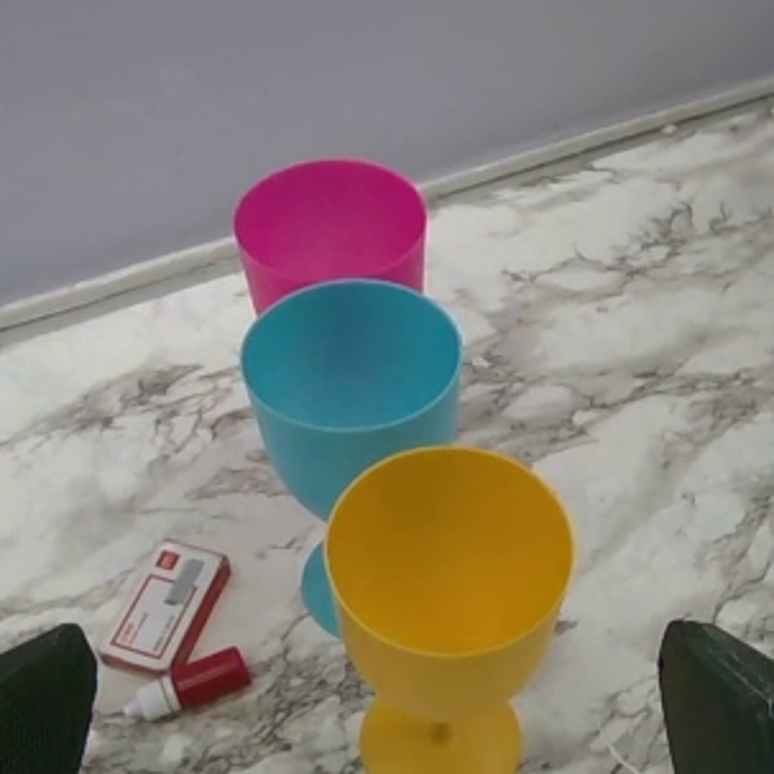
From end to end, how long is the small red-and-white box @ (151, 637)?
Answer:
Around 0.07 m long.
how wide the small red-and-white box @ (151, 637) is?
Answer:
roughly 0.04 m
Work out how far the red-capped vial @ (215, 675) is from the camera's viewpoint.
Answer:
0.47 m, roughly.
